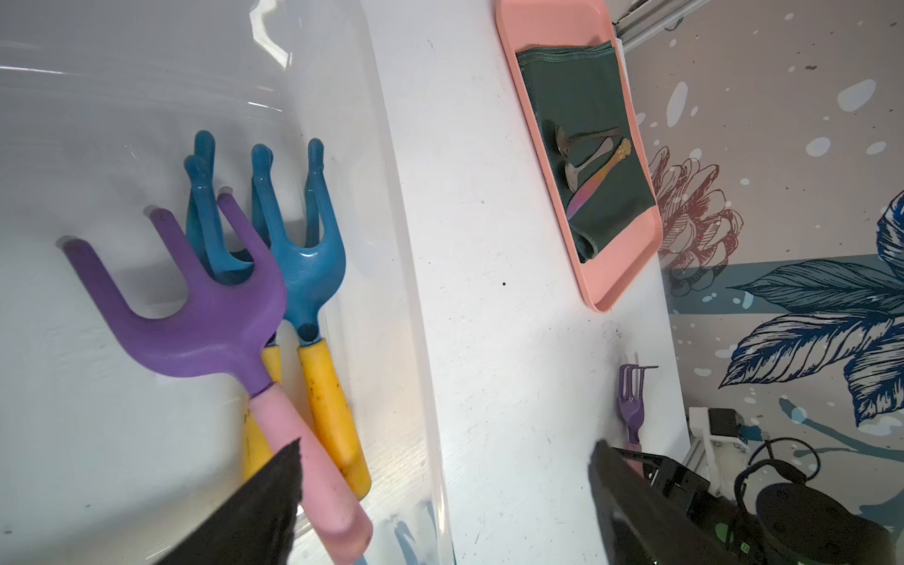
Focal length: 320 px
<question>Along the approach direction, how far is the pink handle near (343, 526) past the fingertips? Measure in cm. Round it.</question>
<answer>Approximately 3 cm</answer>
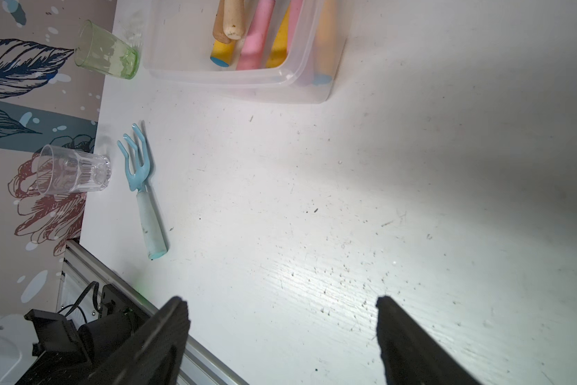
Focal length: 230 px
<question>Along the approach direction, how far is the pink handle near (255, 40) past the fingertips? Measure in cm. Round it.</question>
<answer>Approximately 23 cm</answer>
